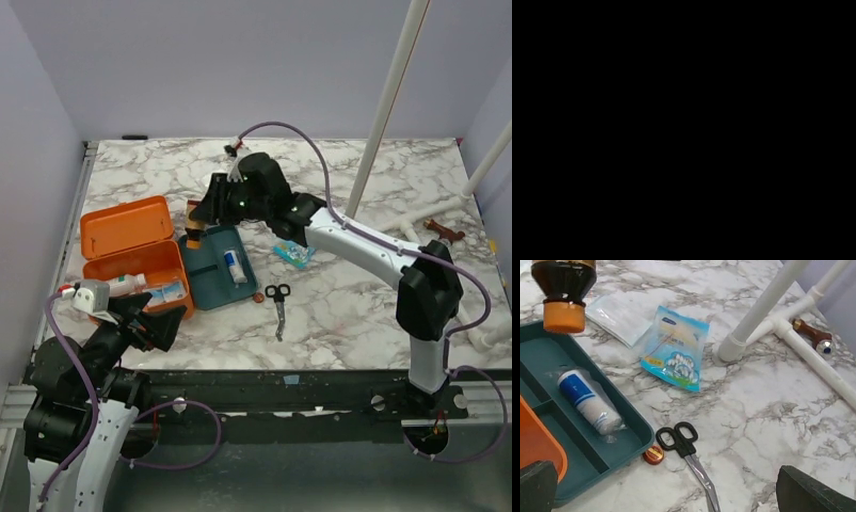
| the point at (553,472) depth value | 14.5 cm |
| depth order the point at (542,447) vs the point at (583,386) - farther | the point at (583,386) |
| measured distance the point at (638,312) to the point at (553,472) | 50.5 cm |
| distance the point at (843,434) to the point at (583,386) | 47.3 cm |
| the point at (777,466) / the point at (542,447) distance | 36.8 cm |
